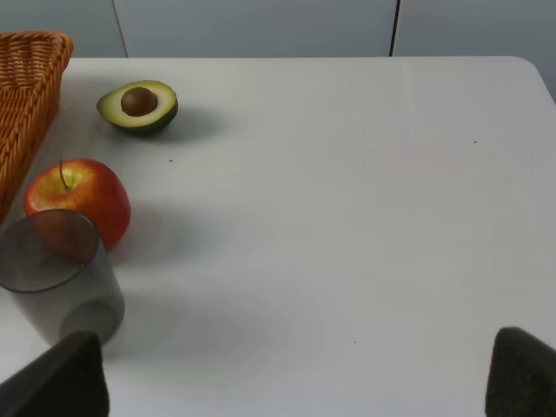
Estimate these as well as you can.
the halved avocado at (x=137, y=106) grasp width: 7 cm
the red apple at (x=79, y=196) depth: 41 cm
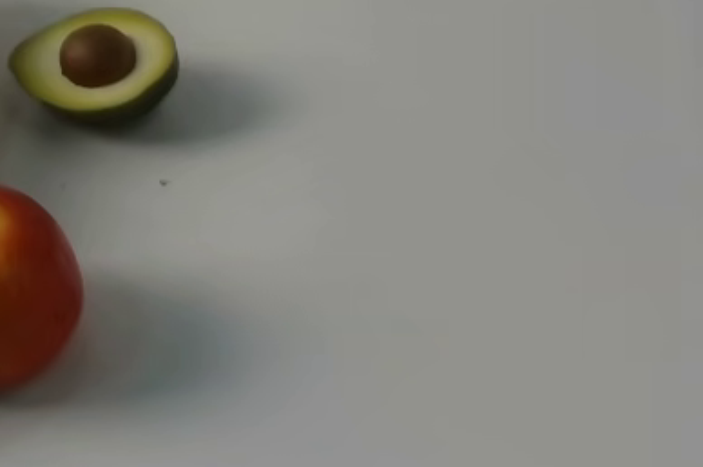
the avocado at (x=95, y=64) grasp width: 8 cm
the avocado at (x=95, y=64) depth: 53 cm
